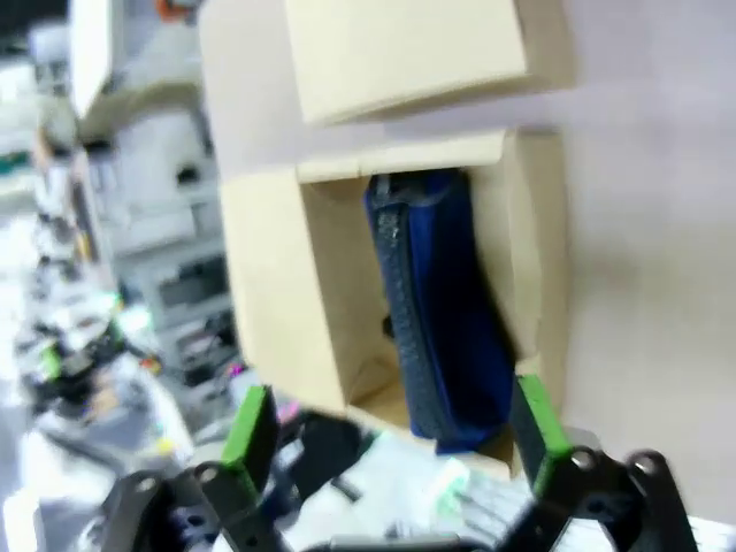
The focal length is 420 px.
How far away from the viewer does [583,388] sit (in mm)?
303

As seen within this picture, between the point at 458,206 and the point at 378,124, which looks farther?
the point at 378,124

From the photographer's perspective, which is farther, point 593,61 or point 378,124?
point 378,124

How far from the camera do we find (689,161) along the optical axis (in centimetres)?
20.0

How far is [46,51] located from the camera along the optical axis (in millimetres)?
2953

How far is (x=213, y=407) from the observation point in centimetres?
210.8

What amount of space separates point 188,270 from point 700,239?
249.6cm

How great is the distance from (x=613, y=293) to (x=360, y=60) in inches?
9.22

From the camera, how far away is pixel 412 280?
0.259 metres

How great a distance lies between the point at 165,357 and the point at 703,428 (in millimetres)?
1998

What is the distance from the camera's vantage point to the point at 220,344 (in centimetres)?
219.4

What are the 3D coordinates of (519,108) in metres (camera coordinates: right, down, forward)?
(0.108, -0.126, 0.271)

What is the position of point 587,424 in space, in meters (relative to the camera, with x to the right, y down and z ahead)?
(0.185, 0.119, 0.309)

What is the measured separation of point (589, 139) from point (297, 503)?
216.9 centimetres

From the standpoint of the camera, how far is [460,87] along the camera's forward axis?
209 millimetres

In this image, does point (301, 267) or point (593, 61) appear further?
point (301, 267)

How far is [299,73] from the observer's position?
279mm

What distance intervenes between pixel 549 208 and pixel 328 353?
0.232 meters

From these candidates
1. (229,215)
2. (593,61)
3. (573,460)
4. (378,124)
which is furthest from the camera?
(229,215)

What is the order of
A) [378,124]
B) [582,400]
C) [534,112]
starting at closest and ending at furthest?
[534,112] < [582,400] < [378,124]

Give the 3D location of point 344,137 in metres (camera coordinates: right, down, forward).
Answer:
(-0.024, -0.145, 0.400)

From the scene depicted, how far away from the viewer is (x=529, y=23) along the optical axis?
0.594 feet

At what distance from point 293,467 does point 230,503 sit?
2007mm
